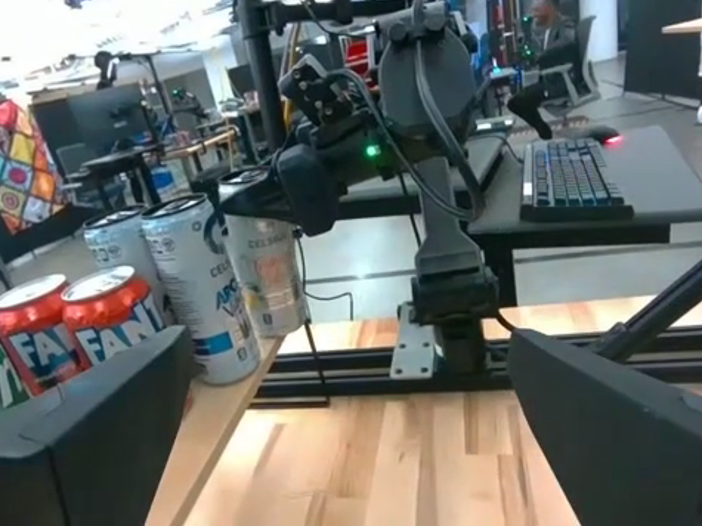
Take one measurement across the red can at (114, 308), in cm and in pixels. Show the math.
Actual size ≈ 5.9 cm
Edges: (71, 330), (149, 291)
Size in pixels = sqrt((149 - 71)^2 + (330 - 291)^2) = 87 px
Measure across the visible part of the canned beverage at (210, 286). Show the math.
Actual size ≈ 5.3 cm
Edges: (172, 302), (234, 278)
Size in pixels = sqrt((234 - 172)^2 + (302 - 278)^2) = 66 px
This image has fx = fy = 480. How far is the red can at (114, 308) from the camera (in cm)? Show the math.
Distance from the camera = focal length * actual size / size in pixels = 480 * 5.9 / 87 = 32.6 cm
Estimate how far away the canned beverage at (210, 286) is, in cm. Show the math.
Distance from the camera = focal length * actual size / size in pixels = 480 * 5.3 / 66 = 38.5 cm
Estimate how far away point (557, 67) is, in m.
3.56
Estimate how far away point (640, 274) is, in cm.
216.5
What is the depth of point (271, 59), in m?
0.97
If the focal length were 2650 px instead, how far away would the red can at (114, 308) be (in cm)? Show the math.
Distance from the camera = focal length * actual size / size in pixels = 2650 * 5.9 / 87 = 179.7 cm
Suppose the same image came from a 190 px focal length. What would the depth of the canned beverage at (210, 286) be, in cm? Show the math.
Distance from the camera = focal length * actual size / size in pixels = 190 * 5.3 / 66 = 15.3 cm
